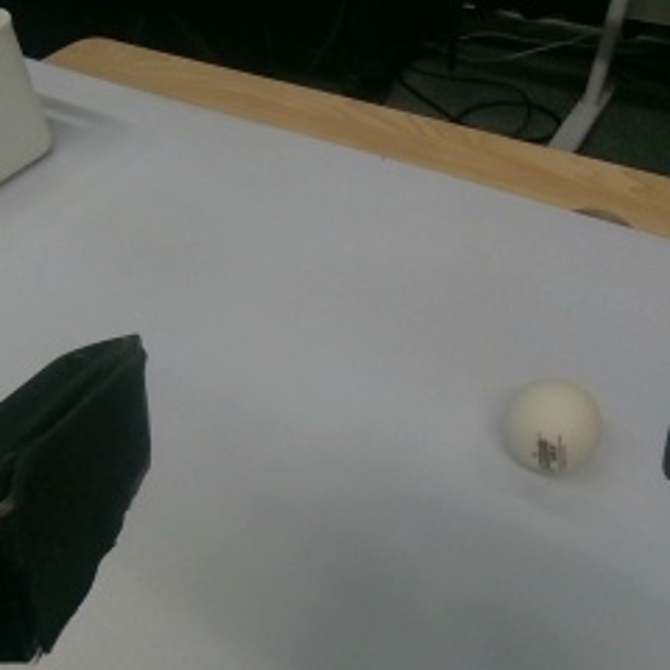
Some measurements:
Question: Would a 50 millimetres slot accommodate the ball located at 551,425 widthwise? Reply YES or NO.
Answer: YES

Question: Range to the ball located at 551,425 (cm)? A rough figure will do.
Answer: The depth of the ball located at 551,425 is 25 centimetres.

